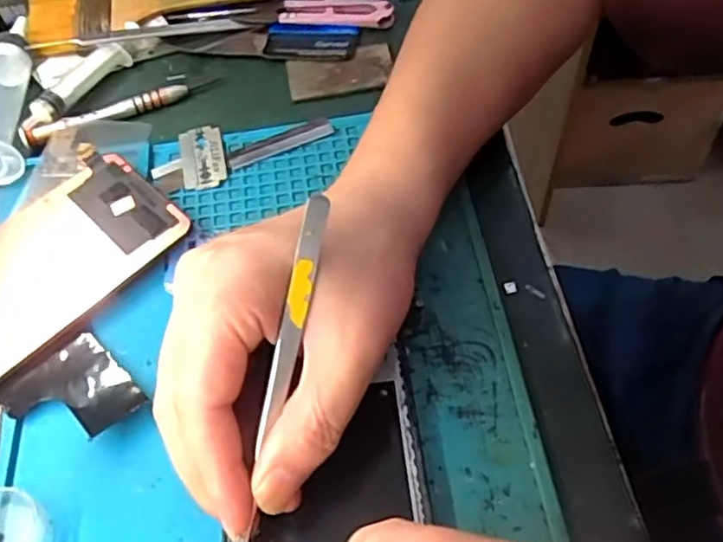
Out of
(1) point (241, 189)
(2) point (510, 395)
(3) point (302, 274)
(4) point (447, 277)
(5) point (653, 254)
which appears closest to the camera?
(3) point (302, 274)

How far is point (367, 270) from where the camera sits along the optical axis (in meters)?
0.234

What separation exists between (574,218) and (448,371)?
1024mm

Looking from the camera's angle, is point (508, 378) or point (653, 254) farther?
point (653, 254)

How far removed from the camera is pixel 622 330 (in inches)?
21.27

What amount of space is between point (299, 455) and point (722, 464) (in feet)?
1.094

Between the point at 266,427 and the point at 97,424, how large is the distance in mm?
86

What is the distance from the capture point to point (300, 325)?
8.75 inches

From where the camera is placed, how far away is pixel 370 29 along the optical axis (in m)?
0.399

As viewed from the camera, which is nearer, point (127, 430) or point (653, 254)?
point (127, 430)

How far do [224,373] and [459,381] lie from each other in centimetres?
10.4

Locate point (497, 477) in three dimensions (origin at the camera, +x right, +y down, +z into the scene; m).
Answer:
(0.051, 0.077, 0.251)

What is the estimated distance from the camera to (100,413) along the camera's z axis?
0.266m

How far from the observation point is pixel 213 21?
0.405 m

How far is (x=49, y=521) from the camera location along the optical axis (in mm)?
251

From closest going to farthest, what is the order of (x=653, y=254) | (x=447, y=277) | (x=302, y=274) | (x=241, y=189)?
1. (x=302, y=274)
2. (x=447, y=277)
3. (x=241, y=189)
4. (x=653, y=254)

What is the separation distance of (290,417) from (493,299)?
11.6cm

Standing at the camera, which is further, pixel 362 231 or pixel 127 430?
pixel 127 430

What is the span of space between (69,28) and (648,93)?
940 millimetres

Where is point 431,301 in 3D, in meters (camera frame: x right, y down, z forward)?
(0.031, 0.014, 0.295)

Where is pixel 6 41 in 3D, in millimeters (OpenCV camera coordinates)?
(-205, -132, 381)

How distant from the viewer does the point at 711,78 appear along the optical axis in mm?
1068

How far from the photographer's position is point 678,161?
1207 millimetres
